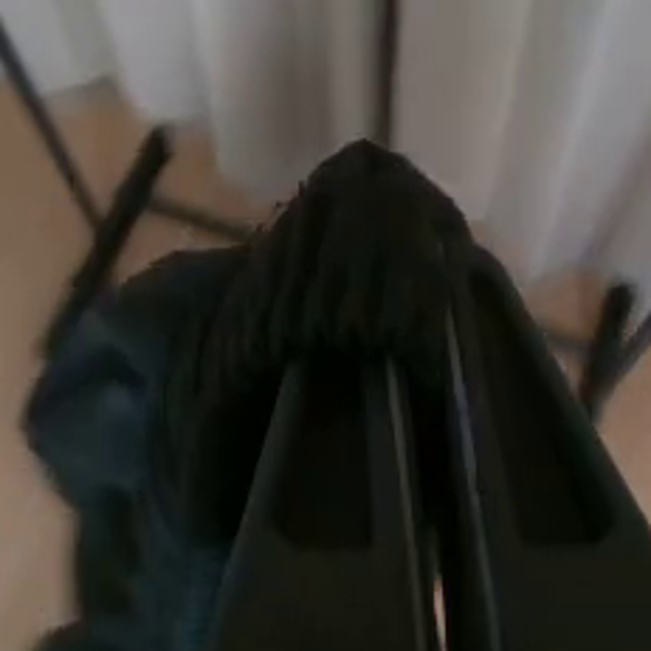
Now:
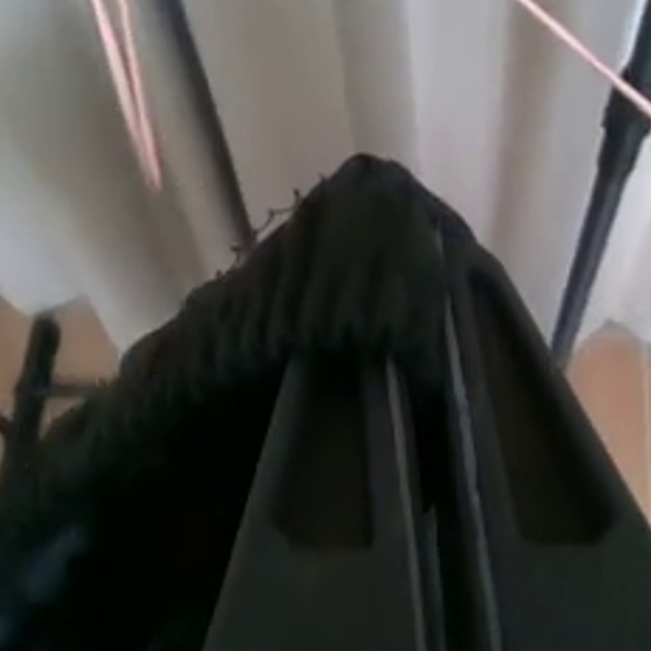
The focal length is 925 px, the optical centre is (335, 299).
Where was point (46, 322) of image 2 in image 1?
[160, 137]
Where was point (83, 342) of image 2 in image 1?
[190, 165]
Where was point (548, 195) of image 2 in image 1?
out of view
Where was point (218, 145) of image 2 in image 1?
out of view
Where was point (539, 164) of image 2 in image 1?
out of view
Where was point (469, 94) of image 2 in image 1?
out of view
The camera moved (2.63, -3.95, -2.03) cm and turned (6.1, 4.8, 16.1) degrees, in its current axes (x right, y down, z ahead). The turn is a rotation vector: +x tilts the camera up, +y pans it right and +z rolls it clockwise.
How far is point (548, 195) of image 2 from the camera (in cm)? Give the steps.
In image 1: out of view, so can't triangulate
Depth ≈ 102.6 cm
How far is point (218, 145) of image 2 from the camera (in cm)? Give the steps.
In image 1: out of view, so can't triangulate
Depth ≈ 97.8 cm
